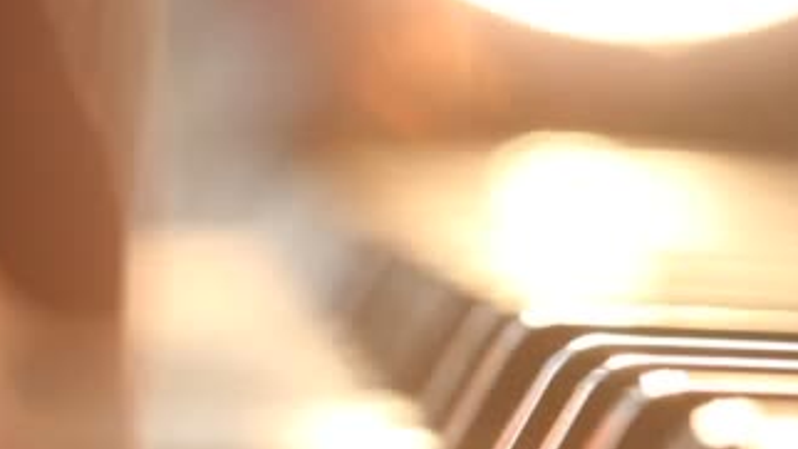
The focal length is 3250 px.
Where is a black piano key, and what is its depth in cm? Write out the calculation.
Location: (459, 360)
Edges: (427, 417), (494, 306)
Apparent size = sqrt((494 - 427)**2 + (417 - 306)**2) = 130 px
Physical size ~ 1.4 cm
Depth = focal length * physical size / apparent size = 3250 * 1.4 / 130 = 35.0 cm
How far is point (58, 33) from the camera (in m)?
0.30
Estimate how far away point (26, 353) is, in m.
0.31
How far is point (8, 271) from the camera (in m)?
0.31
